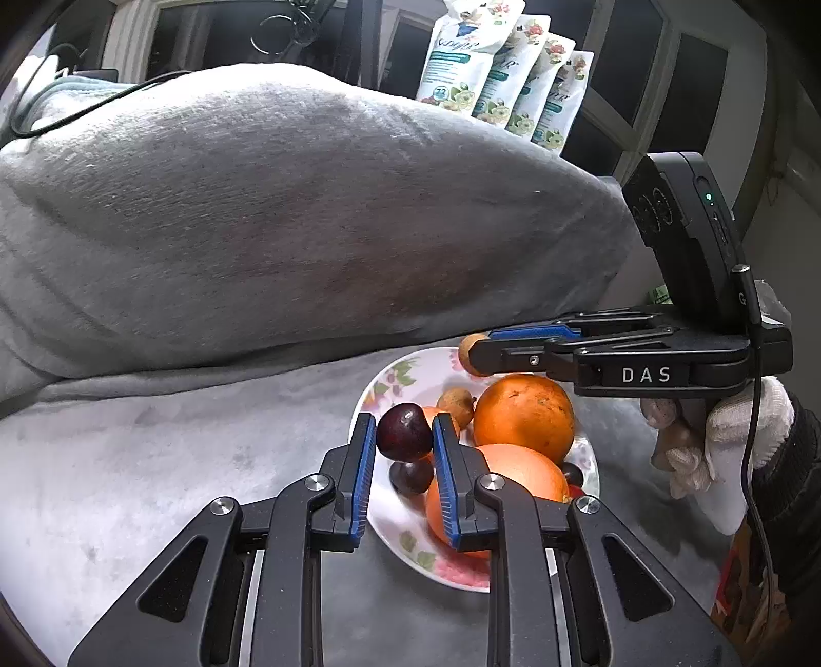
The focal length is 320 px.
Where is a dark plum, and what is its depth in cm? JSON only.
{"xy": [403, 431], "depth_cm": 11.6}
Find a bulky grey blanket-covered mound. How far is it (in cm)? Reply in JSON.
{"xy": [240, 218], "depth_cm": 13.4}
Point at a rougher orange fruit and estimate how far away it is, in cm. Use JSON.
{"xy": [526, 411], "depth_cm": 17.9}
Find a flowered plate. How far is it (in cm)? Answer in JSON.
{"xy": [420, 376], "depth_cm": 22.7}
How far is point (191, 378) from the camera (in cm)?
19.3
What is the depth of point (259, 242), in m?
0.15
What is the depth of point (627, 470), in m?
0.22
